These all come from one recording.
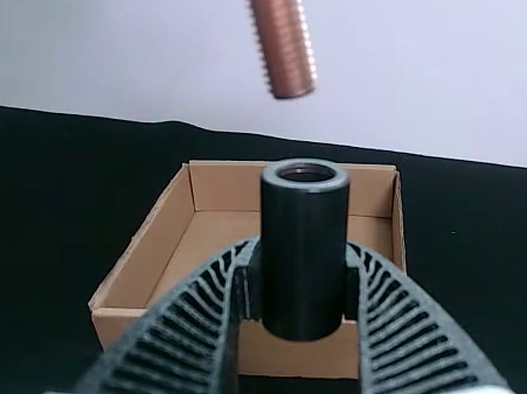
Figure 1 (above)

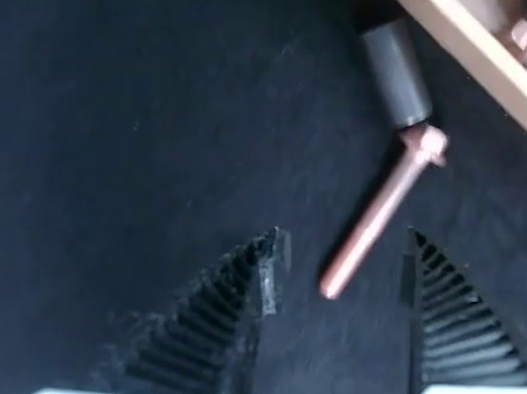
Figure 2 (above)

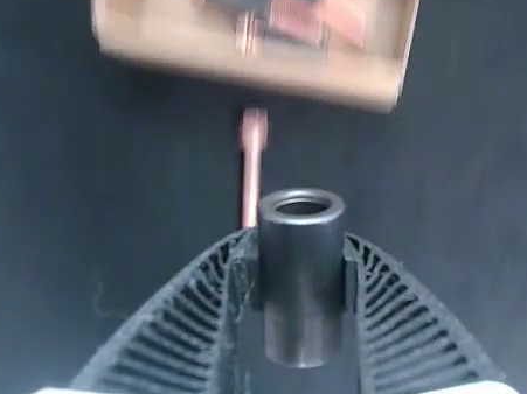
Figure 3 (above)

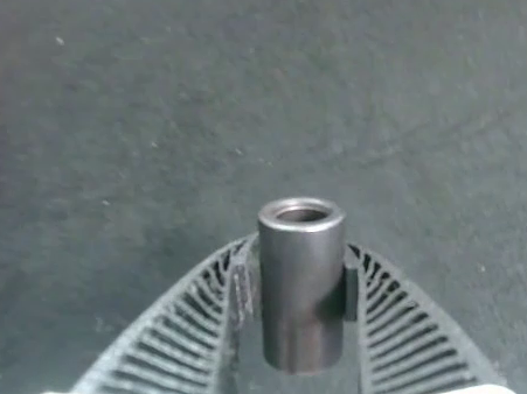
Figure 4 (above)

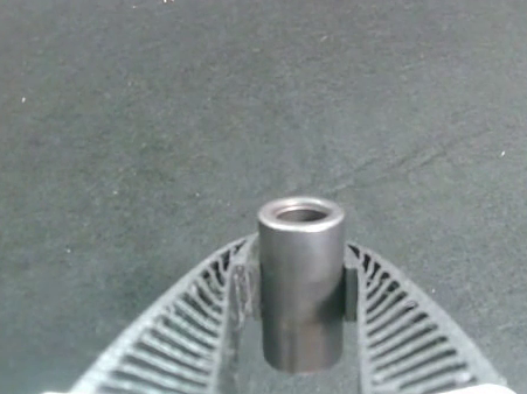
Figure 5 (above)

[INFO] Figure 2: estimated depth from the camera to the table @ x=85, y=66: 19.7 cm.
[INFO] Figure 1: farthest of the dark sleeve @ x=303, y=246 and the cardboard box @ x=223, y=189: The cardboard box.
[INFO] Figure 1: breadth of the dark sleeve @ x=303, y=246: 1.8 cm.
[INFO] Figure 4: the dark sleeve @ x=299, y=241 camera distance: 11.3 cm.
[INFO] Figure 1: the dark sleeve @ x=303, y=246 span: 4.1 cm.
